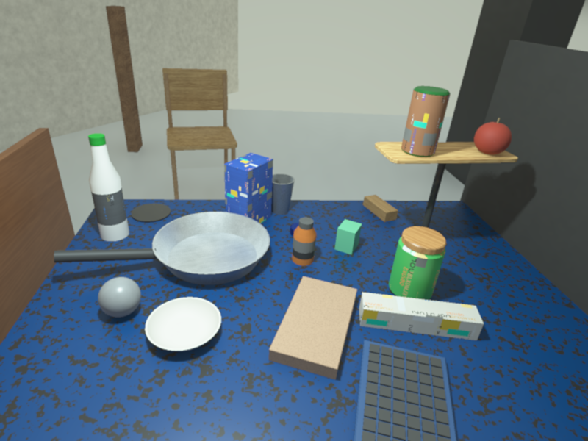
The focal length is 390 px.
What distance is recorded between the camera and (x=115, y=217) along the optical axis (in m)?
0.839

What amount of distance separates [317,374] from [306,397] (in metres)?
0.043

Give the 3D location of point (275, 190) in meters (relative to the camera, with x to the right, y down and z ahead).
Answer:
(-0.047, -0.075, 0.980)

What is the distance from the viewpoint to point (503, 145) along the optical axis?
29.74 inches

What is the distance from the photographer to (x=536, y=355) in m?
0.651

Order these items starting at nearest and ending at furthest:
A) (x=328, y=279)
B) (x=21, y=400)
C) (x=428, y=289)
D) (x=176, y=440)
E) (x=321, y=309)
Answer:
(x=176, y=440) < (x=21, y=400) < (x=321, y=309) < (x=428, y=289) < (x=328, y=279)

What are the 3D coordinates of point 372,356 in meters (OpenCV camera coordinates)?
(0.122, 0.212, 0.605)

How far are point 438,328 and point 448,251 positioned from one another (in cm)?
30.0

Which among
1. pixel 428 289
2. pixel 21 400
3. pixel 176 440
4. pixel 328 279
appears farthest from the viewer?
pixel 328 279

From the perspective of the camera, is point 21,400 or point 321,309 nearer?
point 21,400

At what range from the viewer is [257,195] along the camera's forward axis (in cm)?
91.5

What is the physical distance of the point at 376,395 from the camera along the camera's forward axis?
54.7 centimetres

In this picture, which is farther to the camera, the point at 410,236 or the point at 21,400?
the point at 410,236

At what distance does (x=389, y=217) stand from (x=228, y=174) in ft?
1.433

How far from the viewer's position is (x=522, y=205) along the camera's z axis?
3.016 ft

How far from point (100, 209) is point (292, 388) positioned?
21.72 inches

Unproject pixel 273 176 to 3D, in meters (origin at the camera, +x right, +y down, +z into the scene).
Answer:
(-0.053, -0.115, 1.016)

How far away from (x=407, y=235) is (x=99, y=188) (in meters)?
0.622

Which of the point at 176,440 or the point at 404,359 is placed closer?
the point at 176,440

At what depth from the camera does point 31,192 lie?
0.859 metres

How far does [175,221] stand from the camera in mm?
868

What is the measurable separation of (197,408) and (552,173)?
2.732 ft

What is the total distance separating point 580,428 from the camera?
53.9 cm
